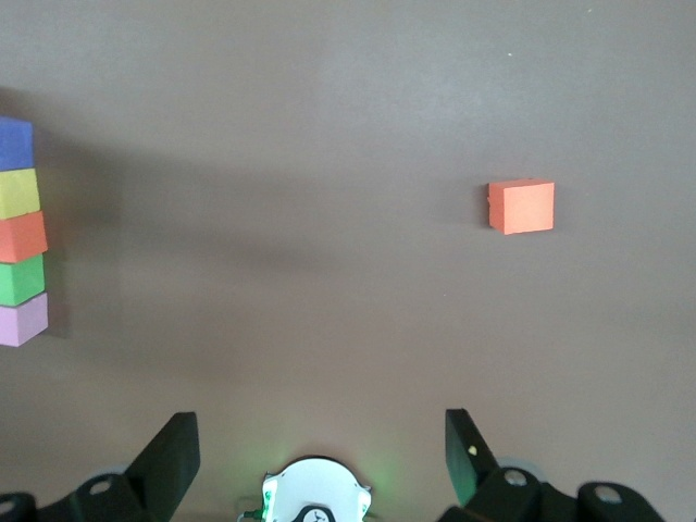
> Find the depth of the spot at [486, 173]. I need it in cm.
56.7 centimeters.
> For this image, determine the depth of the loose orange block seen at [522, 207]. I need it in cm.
52.0 centimeters.
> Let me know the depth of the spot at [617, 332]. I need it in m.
0.636 meters.
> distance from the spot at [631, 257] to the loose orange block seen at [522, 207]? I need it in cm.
21.5 centimeters.
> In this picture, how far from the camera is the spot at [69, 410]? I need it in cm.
69.0 centimeters.
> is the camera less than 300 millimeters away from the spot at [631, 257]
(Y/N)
N.
